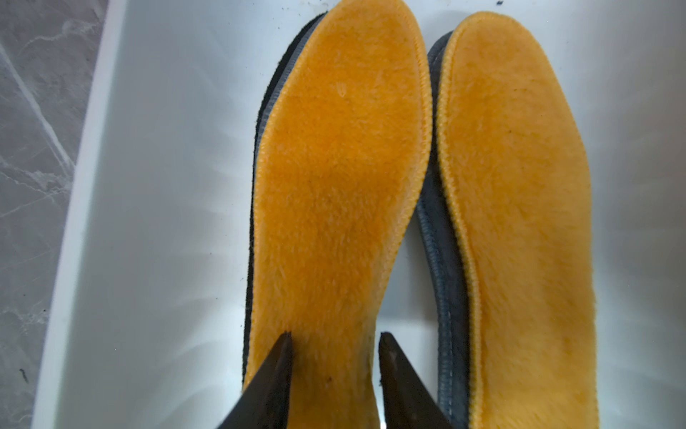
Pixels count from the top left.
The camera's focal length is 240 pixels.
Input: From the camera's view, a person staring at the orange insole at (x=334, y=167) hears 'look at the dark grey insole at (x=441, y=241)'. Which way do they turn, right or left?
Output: right
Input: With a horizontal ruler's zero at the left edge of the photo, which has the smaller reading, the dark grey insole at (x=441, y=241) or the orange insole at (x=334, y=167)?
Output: the orange insole
